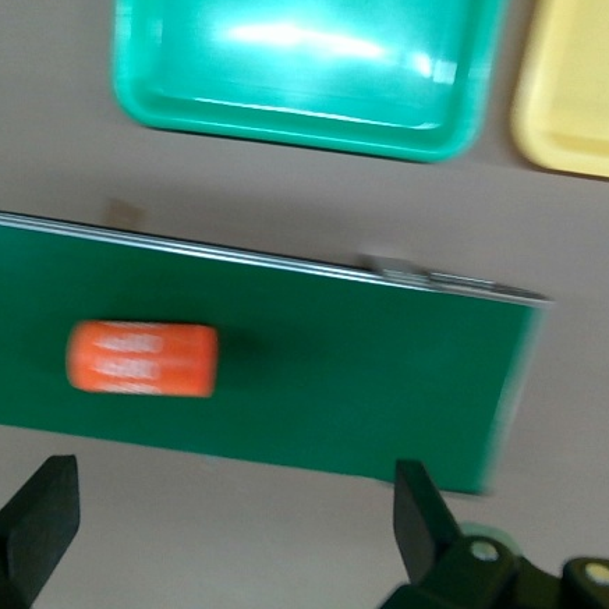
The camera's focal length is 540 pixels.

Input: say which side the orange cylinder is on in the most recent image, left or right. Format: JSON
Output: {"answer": "left"}
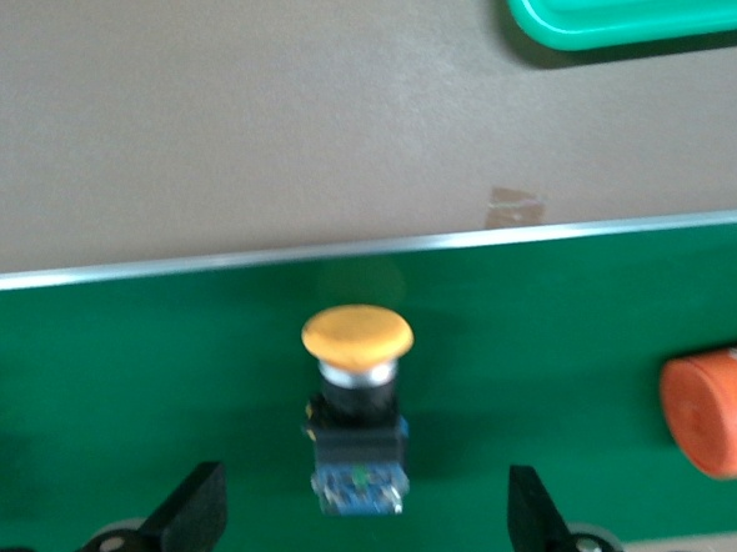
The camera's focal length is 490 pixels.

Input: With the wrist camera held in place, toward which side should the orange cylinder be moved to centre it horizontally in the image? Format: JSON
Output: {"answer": "left"}
